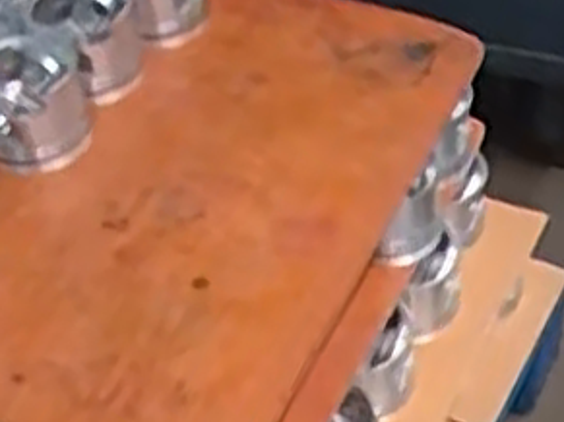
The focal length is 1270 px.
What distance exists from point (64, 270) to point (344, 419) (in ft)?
0.986

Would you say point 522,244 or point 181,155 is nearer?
point 181,155

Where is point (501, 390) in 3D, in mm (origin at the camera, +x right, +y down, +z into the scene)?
(249, 203, 1429)

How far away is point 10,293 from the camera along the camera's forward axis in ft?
3.954

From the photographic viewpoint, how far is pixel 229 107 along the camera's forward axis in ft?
4.369

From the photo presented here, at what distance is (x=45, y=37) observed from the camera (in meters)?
1.316

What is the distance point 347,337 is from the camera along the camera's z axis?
47.41 inches

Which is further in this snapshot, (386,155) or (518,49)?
(518,49)

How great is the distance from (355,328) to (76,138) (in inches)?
13.51

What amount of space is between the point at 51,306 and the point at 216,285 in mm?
151

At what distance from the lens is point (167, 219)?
123.8cm

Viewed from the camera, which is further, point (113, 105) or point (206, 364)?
point (113, 105)

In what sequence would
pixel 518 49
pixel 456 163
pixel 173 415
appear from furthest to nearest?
pixel 518 49
pixel 456 163
pixel 173 415

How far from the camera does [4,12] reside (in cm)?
137.6

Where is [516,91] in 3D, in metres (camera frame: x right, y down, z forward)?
(0.331, -0.168, 1.799)

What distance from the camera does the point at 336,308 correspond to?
3.755ft

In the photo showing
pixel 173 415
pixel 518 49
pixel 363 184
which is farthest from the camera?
pixel 518 49

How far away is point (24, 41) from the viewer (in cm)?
132.1

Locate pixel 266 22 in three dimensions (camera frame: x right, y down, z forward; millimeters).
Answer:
(-17, -213, 1458)

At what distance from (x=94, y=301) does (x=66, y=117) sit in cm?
22.0

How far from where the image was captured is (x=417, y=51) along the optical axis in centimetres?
134.8

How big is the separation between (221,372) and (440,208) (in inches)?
14.69

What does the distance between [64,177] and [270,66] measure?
245 millimetres
